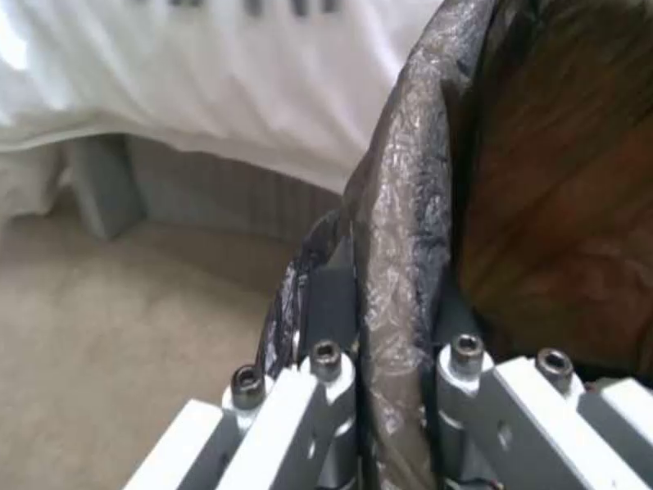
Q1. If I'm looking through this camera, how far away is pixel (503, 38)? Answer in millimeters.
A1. 135 mm

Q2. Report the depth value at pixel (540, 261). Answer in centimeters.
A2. 20.8 cm

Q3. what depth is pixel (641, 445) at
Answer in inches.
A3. 2.8 in

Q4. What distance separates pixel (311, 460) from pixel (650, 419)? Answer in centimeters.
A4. 6.6 cm

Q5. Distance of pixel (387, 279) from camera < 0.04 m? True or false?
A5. False

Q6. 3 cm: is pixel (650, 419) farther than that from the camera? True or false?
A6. True

